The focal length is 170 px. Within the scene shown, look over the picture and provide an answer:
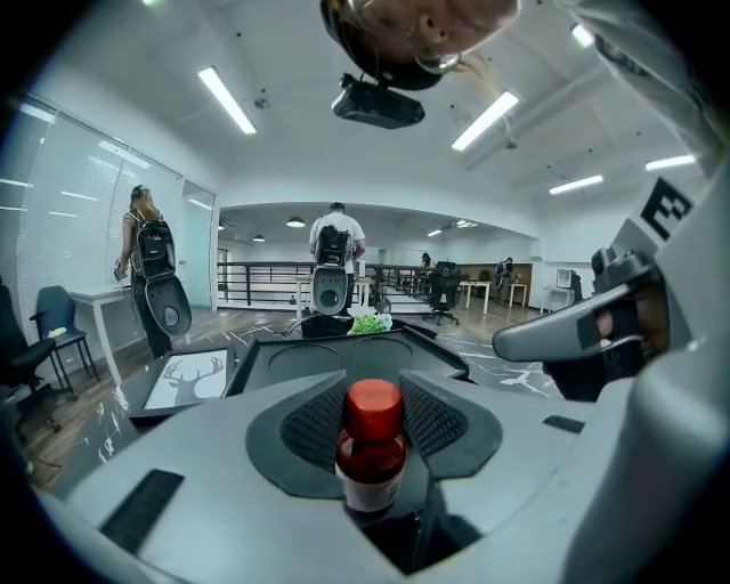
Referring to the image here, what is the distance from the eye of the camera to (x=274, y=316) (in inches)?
113.07

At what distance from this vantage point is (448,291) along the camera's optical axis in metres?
2.76

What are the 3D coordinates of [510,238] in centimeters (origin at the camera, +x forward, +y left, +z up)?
(481.6, -490.4, 177.7)

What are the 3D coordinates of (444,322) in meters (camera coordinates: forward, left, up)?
(3.070, -1.434, -0.608)

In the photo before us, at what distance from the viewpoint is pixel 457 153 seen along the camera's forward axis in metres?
2.98

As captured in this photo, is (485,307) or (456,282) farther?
(485,307)

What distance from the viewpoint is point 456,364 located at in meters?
0.19

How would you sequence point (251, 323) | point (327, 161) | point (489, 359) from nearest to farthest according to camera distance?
point (489, 359)
point (251, 323)
point (327, 161)

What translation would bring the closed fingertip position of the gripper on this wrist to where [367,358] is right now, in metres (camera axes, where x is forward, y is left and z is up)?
(0.094, 0.009, -0.032)

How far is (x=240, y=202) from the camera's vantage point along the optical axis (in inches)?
110.88

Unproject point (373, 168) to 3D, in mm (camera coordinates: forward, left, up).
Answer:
(3062, -102, 2486)

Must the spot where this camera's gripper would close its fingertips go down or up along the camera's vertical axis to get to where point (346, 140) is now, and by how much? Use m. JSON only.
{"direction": "up", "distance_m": 3.160}

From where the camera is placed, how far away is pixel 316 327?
427 millimetres

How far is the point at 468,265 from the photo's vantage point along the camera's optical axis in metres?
5.49

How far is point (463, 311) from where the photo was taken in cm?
386.5

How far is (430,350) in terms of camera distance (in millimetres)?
226

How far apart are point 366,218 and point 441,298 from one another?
3217mm

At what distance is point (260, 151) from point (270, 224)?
2.32m

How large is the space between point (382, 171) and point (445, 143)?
4.987 ft

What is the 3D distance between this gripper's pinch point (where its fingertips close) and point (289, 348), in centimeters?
15.4

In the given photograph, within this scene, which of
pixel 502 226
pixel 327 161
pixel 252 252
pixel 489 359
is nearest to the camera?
pixel 489 359

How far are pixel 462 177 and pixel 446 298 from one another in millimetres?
2944

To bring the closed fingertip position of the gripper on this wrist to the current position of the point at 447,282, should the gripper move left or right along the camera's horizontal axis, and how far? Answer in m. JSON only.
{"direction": "right", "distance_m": 1.294}

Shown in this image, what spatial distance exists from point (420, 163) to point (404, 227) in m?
2.02

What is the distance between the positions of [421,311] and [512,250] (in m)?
4.36

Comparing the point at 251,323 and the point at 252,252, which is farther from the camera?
the point at 252,252

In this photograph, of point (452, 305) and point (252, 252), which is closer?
point (452, 305)
